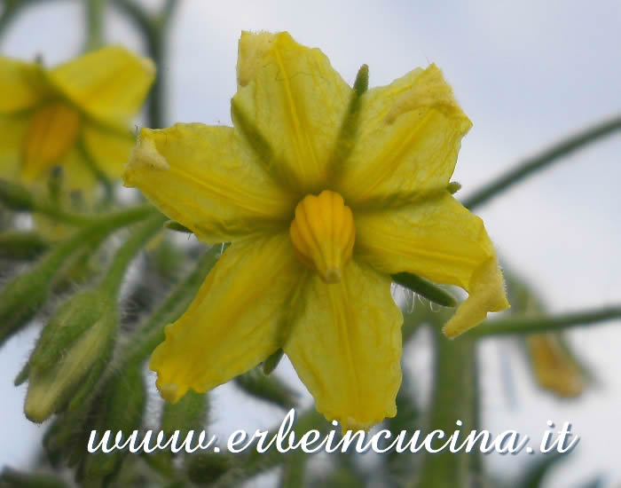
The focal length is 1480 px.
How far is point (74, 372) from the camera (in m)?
0.113
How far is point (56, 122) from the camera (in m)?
0.152
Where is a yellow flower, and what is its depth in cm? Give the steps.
Pixel: (316, 227)
Edges: (318, 408), (326, 59)
Size in the image = sqrt((326 - 318)^2 + (408 - 59)^2) = 349 px
True size ≈ 2.6 cm
Distance from the camera = focal length * true size / size in the image = 1480 * 2.6 / 349 = 11.0 cm
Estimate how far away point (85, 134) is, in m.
0.156
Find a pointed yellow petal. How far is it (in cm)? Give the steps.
Pixel: (349, 347)
Edges: (345, 267), (354, 428)
Size in the image = sqrt((354 - 345)^2 + (428 - 267)^2) = 161 px
True size ≈ 1.2 cm
Distance from the camera = focal length * true size / size in the image = 1480 * 1.2 / 161 = 11.0 cm
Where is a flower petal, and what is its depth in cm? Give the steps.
Pixel: (207, 182)
Edges: (136, 146), (288, 221)
Size in the image = sqrt((288 - 136)^2 + (221 - 146)^2) = 169 px
True size ≈ 1.2 cm
Distance from the camera = focal length * true size / size in the image = 1480 * 1.2 / 169 = 10.5 cm
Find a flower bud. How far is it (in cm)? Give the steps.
Pixel: (69, 352)
Edges: (30, 419), (104, 293)
Size in the image = sqrt((104 - 30)^2 + (419 - 293)^2) = 146 px
True size ≈ 1.1 cm
Distance from the camera = focal length * true size / size in the image = 1480 * 1.1 / 146 = 11.2 cm
